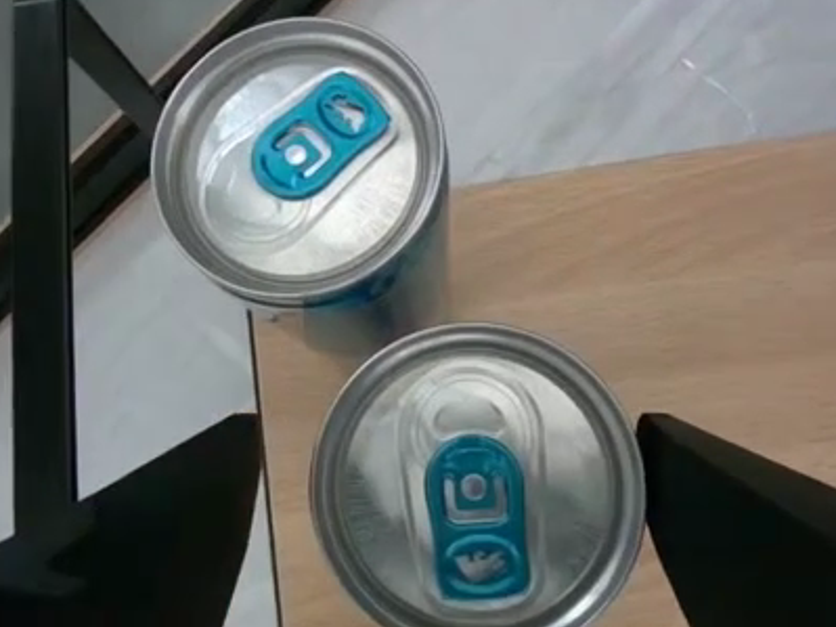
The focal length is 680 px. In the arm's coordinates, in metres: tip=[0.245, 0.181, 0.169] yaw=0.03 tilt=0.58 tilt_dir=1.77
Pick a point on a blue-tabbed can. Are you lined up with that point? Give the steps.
Blue-tabbed can: pixel (472, 489)
Where the gripper would land: (441, 441)
Offset right in the image ≈ 0.004 m
Offset up in the image ≈ -0.007 m
Image right, in the arm's axes = (cos(yaw), sin(yaw)) = (cos(0.03), sin(0.03)) = (1.000, 0.030)
Image up, in the arm's axes = (-sin(yaw), cos(yaw)) = (-0.030, 1.000)
Move = offset right × image right + offset up × image up = 0.004 × (1.000, 0.030) + (-0.007) × (-0.030, 1.000) = (0.004, -0.007) m
New position = tip + move = (0.245, 0.181) + (0.004, -0.007) = (0.249, 0.174) m
Length of the move = √(0.004² + (-0.007)²) = 0.008 m
Lined up (within 0.02 m)? 0.008 < 0.02, so yes
